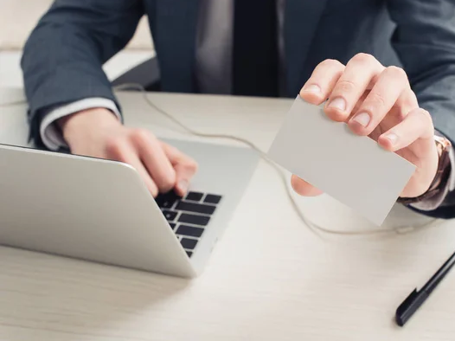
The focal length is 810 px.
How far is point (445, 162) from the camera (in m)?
0.787
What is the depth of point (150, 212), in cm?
67.2
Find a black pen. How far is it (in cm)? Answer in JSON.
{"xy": [427, 288], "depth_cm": 72.0}
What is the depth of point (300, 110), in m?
0.643
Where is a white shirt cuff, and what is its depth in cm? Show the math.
Pixel: (66, 110)
Opposite edges: (41, 135), (107, 99)
Size in pixels = sqrt((107 - 41)^2 + (135 - 99)^2) = 75 px
Physical size ≈ 8.7 cm
Distance from the camera = focal length * physical size / size in pixels = 810 * 8.7 / 75 = 94.0 cm
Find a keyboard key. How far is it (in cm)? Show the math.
Pixel: (195, 208)
Opposite edges: (176, 205), (214, 209)
Size in pixels = sqrt((214 - 176)^2 + (209 - 205)^2) = 38 px
Physical size ≈ 3.8 cm
Distance from the camera = focal length * physical size / size in pixels = 810 * 3.8 / 38 = 81.0 cm
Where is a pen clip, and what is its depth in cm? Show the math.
Pixel: (405, 308)
Opposite edges: (397, 324), (415, 288)
Size in pixels = sqrt((415 - 397)^2 + (324 - 288)^2) = 40 px
Physical size ≈ 3.4 cm
Distance from the camera = focal length * physical size / size in pixels = 810 * 3.4 / 40 = 68.8 cm
